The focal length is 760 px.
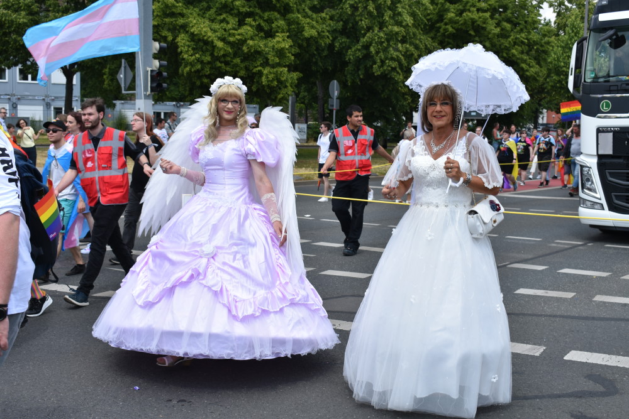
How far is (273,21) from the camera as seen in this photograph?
30500 millimetres

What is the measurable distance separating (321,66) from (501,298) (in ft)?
108

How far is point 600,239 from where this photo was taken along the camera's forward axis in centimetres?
1136

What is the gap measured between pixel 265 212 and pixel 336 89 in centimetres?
2075

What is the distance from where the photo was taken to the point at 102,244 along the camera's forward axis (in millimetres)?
6793

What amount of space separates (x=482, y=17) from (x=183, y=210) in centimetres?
4069

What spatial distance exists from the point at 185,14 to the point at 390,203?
1574 cm

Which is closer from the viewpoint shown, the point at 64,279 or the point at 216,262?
the point at 216,262

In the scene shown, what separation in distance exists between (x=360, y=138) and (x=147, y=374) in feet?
19.4

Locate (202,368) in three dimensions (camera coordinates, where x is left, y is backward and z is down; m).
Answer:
(0.72, -4.91, 1.03)

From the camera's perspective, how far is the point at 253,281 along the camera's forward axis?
4727mm

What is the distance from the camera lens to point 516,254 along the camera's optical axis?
9.91 meters

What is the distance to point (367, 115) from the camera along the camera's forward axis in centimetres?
3888

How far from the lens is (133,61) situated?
3056 cm

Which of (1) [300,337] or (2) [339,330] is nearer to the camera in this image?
(1) [300,337]

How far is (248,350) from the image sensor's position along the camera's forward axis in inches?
175

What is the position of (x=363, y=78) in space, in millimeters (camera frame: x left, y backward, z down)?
(-2368, -37031, -6386)

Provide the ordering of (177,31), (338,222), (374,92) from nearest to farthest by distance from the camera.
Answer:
1. (338,222)
2. (177,31)
3. (374,92)

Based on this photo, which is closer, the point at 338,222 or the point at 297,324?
the point at 297,324

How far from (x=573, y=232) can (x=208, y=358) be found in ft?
28.2

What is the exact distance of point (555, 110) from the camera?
69500 mm

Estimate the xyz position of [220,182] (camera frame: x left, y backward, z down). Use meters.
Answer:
(0.64, -5.22, -0.19)

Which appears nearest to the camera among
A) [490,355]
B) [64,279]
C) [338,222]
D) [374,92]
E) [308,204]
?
[490,355]
